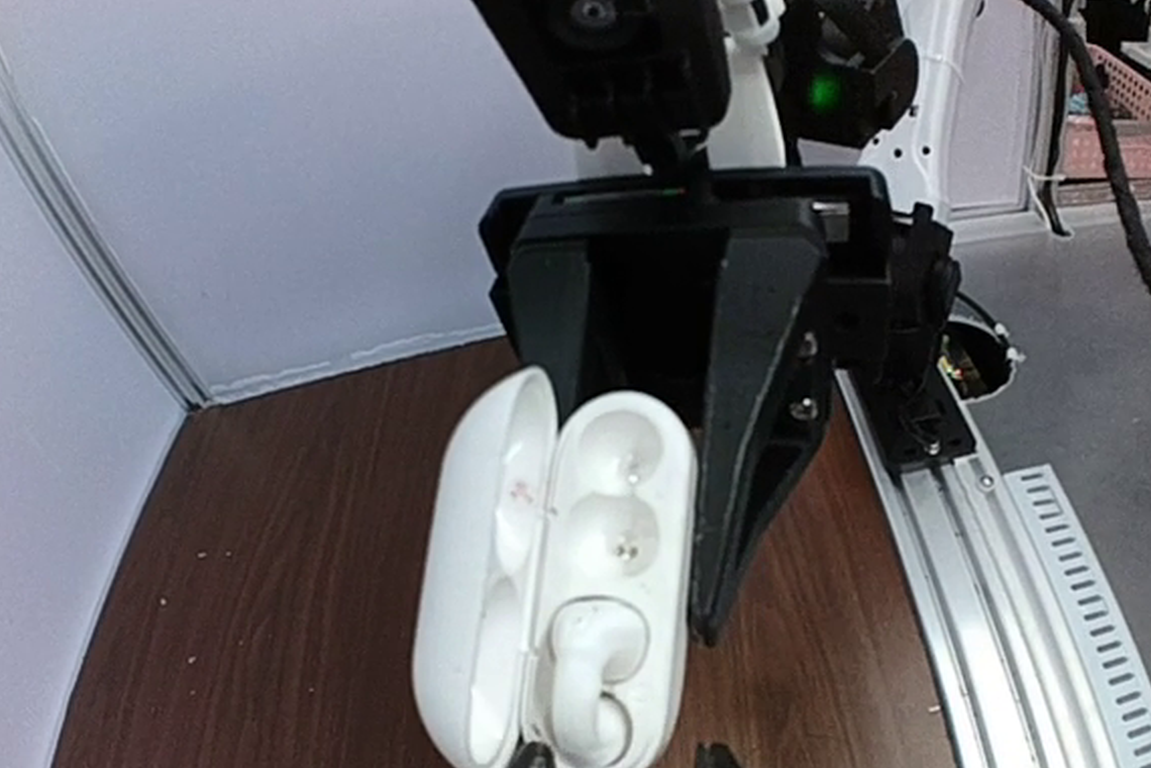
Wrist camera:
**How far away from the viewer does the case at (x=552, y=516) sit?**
Roughly 0.11 m.

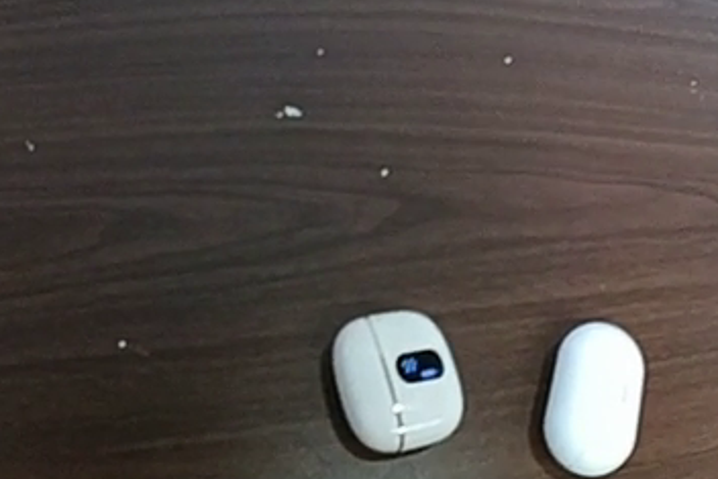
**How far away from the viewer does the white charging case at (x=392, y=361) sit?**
Roughly 0.25 m.

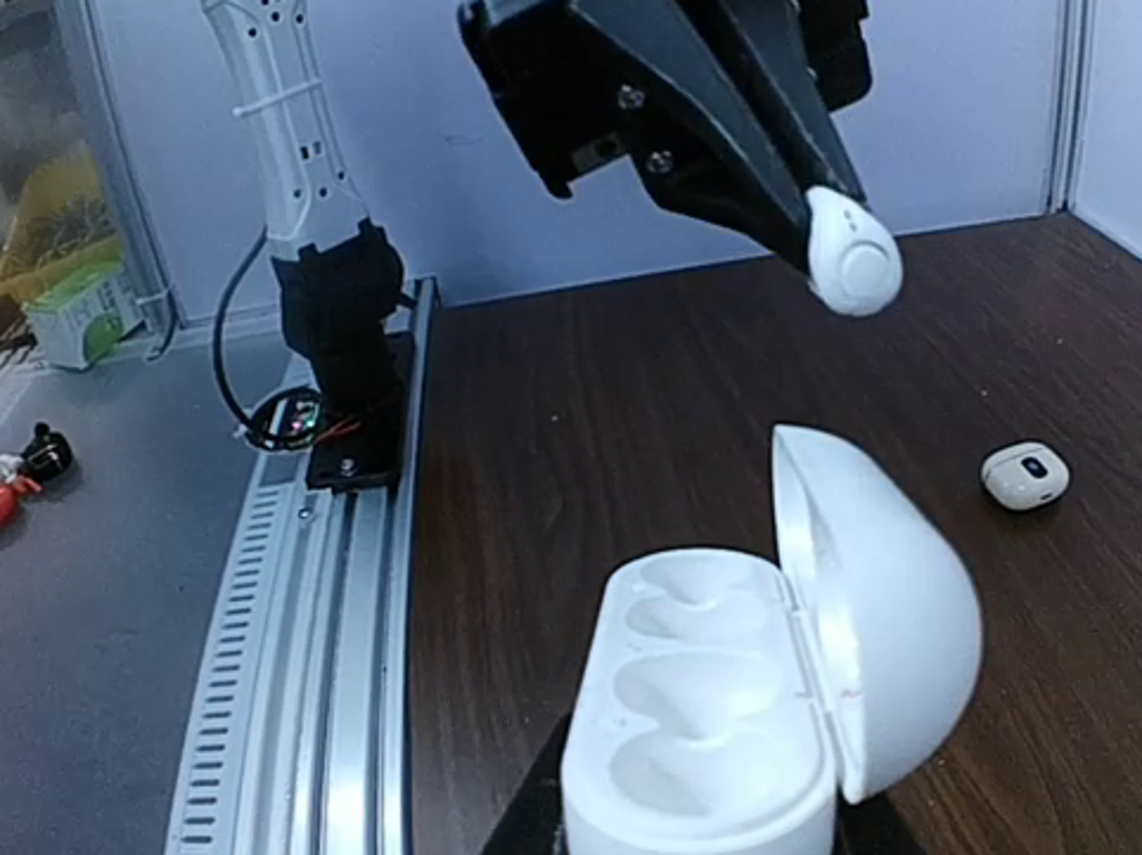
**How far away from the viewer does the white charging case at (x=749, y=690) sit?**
Roughly 0.08 m.

